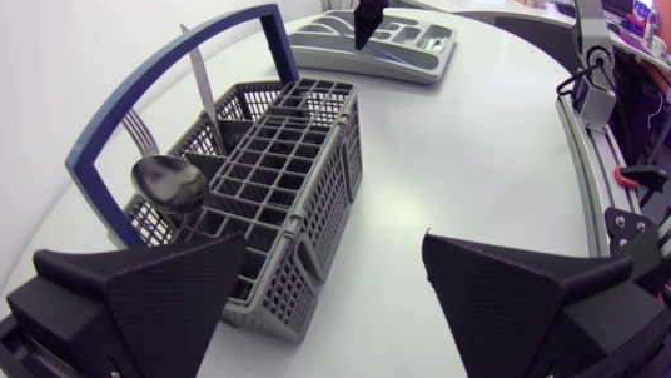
Figure out whether the spot at pixel (327,190) or the spoon at (169,183) is nearer the camera.
Answer: the spoon at (169,183)
Distance from camera to the spot at pixel (312,344): does it exceed 33 cm?
Answer: no
distance the spoon at (169,183) and the spot at pixel (312,344)
Use cm.
Answer: 17.9 cm
Depth reading at the spot at pixel (431,318) (cm)?
Answer: 22.1 cm
Roughly how far is the spot at pixel (327,190) from the spot at pixel (159,177) in the actual scene (cm)?
Answer: 12.3 cm
Check whether the distance from the camera to the spot at pixel (159,177) is below 26 cm.
Answer: yes
Looking at this photo, is the spot at pixel (482,78) farther from the camera than the spot at pixel (281,69)?
Answer: yes
Tell me the distance between the camera and the spot at pixel (408,346). Use cm.
Answer: 20.8 cm
